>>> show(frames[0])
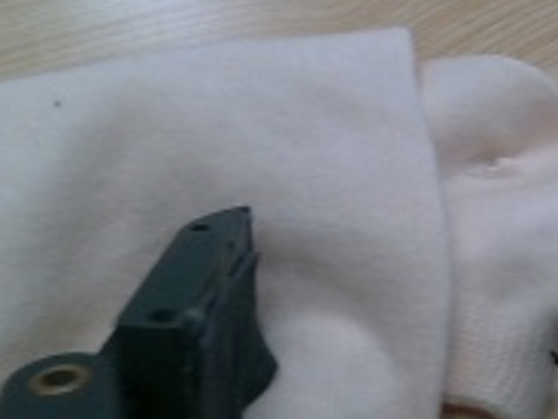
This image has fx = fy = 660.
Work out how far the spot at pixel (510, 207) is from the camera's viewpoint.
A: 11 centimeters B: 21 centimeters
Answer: A
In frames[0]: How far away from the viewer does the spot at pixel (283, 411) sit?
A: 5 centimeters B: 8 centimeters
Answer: B
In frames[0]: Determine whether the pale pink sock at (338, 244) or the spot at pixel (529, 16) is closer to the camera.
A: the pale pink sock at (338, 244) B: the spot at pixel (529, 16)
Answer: A
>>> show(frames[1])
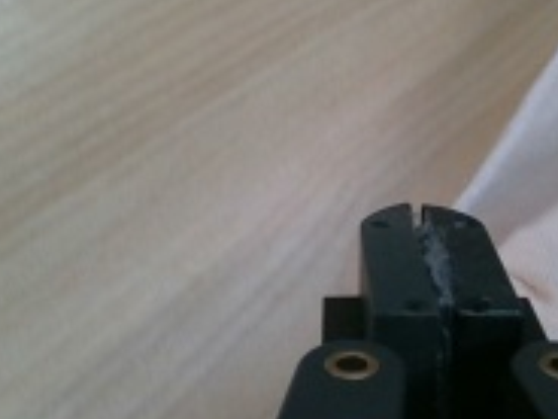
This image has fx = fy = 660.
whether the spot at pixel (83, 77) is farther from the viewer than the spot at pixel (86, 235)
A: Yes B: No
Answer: A
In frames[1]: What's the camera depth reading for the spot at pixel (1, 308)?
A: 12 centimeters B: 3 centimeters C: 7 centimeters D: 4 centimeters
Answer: A
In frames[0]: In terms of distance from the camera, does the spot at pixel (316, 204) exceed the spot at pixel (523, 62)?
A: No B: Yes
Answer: A
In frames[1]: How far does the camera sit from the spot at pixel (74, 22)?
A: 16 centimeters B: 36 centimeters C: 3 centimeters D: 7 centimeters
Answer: A
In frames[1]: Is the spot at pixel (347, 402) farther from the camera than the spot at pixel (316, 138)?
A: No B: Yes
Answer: A
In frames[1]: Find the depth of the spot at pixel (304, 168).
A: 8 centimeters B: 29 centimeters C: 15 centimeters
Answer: C
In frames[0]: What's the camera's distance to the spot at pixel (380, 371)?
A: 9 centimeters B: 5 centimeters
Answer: A
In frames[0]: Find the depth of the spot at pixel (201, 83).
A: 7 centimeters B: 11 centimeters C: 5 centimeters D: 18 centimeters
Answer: B
